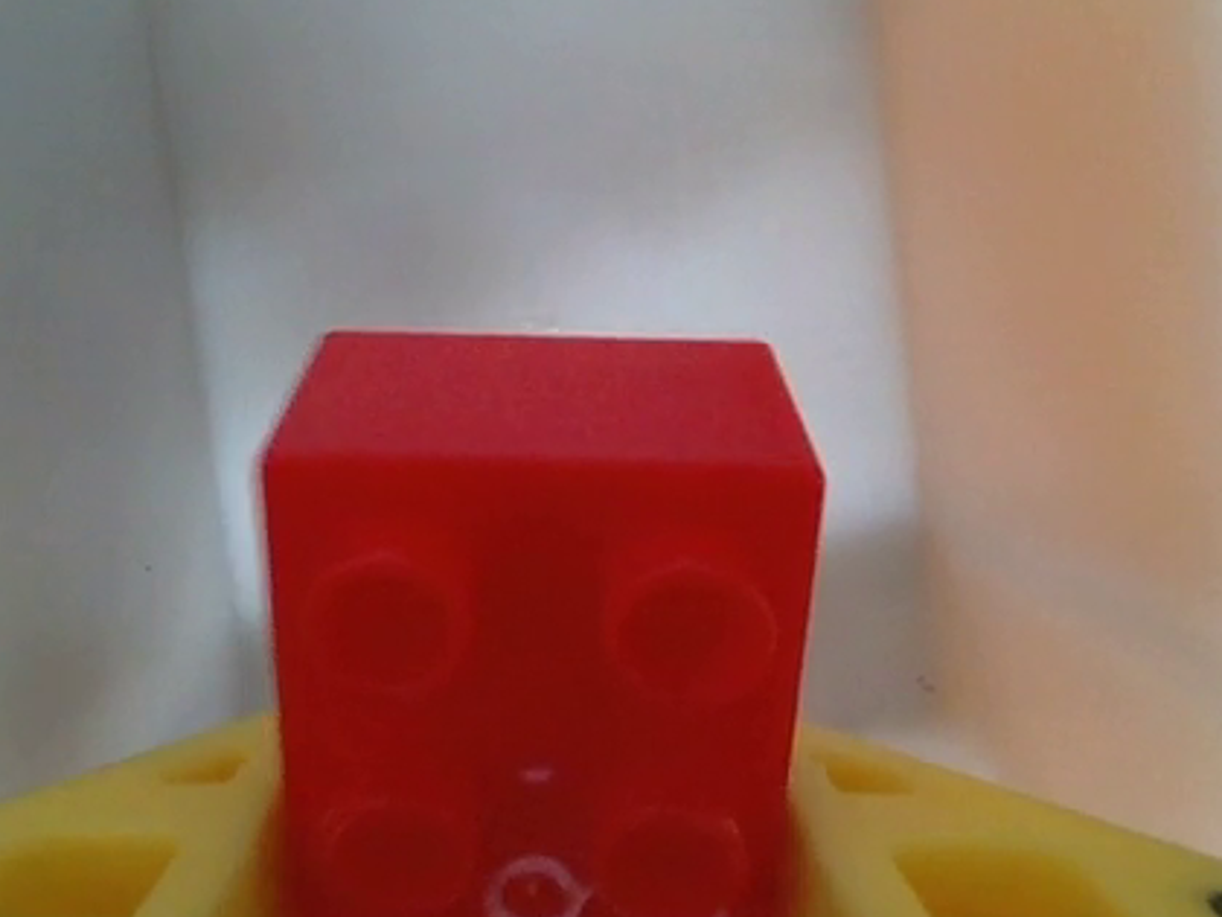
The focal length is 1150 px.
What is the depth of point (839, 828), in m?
0.071
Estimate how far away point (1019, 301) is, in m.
0.125
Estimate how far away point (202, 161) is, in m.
0.157
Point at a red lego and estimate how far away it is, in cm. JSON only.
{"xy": [542, 545], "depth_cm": 6.4}
